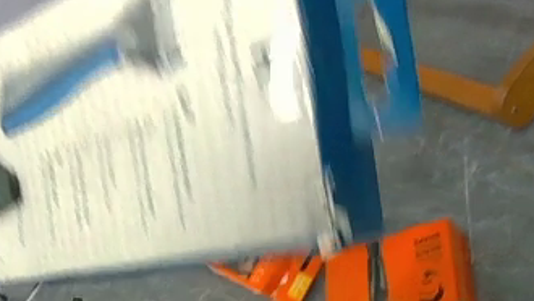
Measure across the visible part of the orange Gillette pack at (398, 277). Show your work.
Physical size ≈ 10.6 cm
Edges: (327, 277), (471, 277)
Apparent size = 471 - 327 = 144 px
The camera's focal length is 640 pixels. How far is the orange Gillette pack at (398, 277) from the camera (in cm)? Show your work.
Distance from the camera = focal length * physical size / apparent size = 640 * 10.6 / 144 = 47.1 cm
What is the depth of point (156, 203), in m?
0.227
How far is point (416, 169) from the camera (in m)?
0.505
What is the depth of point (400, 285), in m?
0.432
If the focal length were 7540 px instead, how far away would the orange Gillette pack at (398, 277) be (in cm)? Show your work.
Distance from the camera = focal length * physical size / apparent size = 7540 * 10.6 / 144 = 555.0 cm
